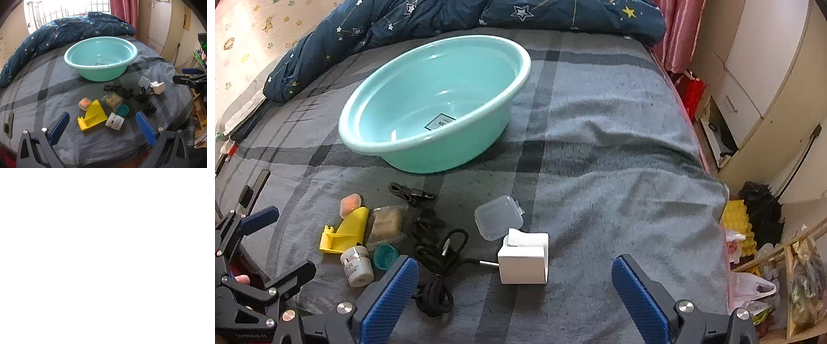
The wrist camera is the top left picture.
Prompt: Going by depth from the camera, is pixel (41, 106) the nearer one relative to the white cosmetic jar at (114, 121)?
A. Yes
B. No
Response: B. No

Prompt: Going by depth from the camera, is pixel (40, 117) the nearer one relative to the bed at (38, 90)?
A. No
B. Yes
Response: B. Yes

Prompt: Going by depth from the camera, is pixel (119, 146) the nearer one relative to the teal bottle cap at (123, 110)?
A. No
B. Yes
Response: B. Yes

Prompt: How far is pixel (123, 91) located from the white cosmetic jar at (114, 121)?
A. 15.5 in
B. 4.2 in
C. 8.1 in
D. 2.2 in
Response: B. 4.2 in

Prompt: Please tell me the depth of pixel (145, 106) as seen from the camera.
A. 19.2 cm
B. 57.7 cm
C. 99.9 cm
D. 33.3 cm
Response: A. 19.2 cm

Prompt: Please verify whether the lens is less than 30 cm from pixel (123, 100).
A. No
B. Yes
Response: B. Yes

